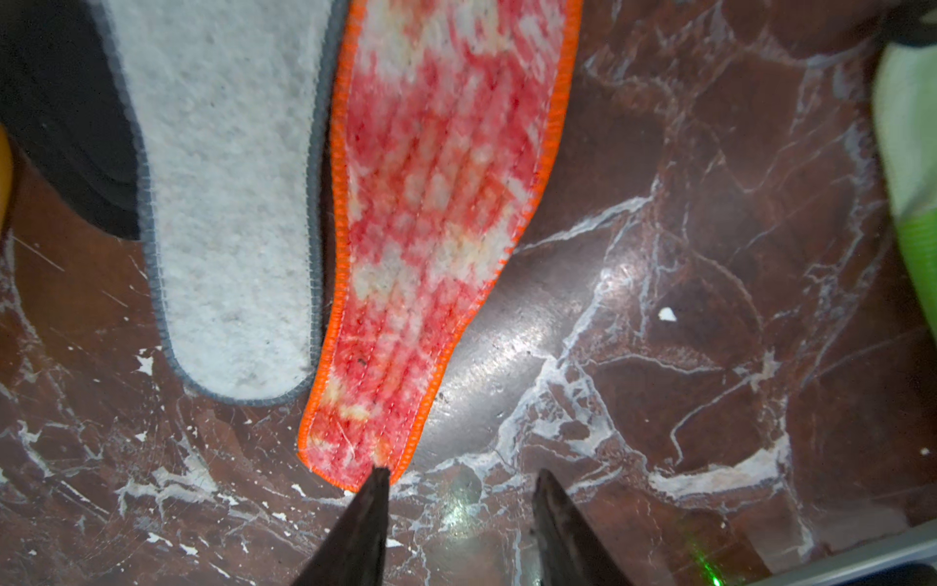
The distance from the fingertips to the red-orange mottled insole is 11.4 cm.
